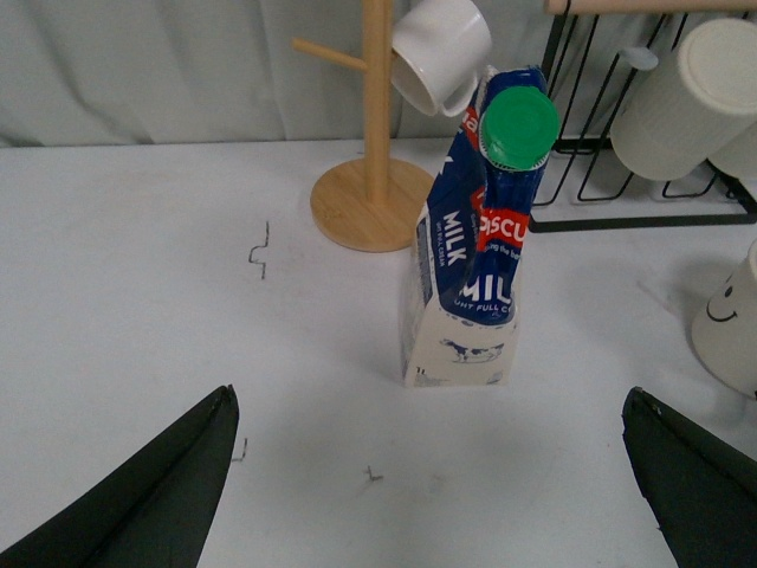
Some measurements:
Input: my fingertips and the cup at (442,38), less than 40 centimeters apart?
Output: yes
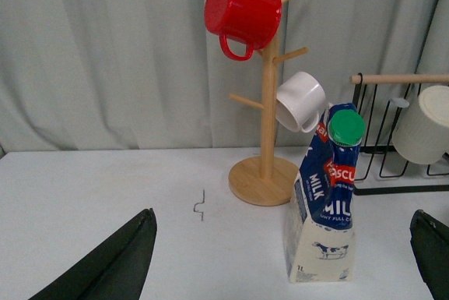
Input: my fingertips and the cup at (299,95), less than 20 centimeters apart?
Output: no
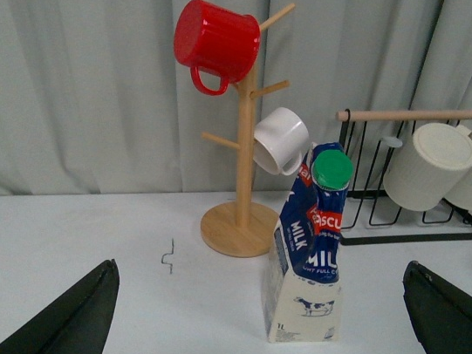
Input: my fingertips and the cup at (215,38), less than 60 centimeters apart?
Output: yes
